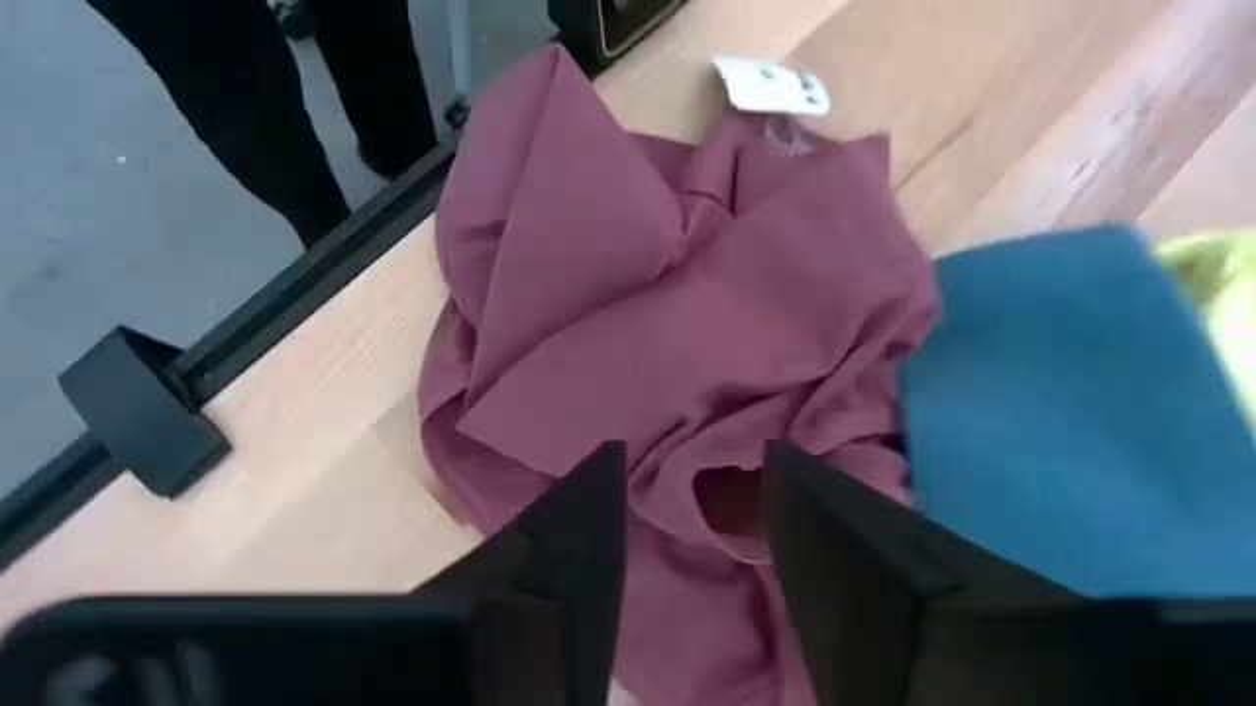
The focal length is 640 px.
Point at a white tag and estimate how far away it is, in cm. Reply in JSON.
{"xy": [770, 85], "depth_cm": 21.4}
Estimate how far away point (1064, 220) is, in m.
0.234
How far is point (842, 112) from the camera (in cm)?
24.2
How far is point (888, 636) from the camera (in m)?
0.064
